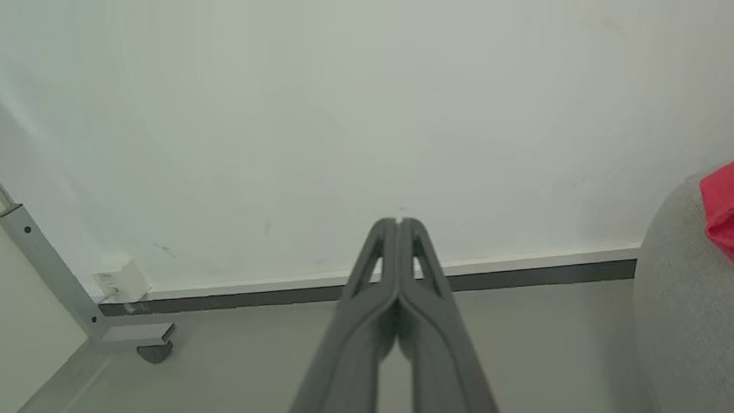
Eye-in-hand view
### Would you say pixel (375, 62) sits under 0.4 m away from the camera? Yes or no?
No.

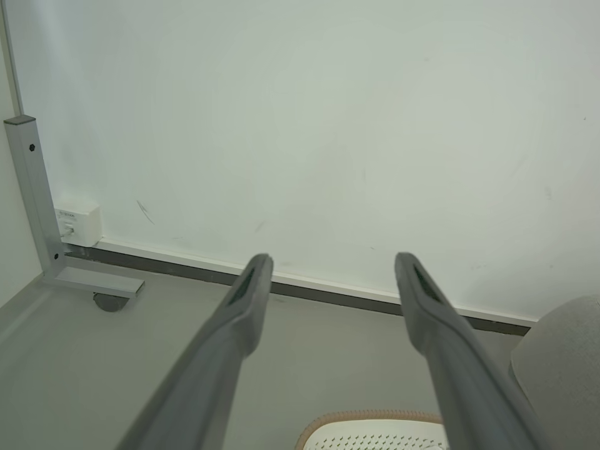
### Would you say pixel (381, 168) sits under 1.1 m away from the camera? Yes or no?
Yes.

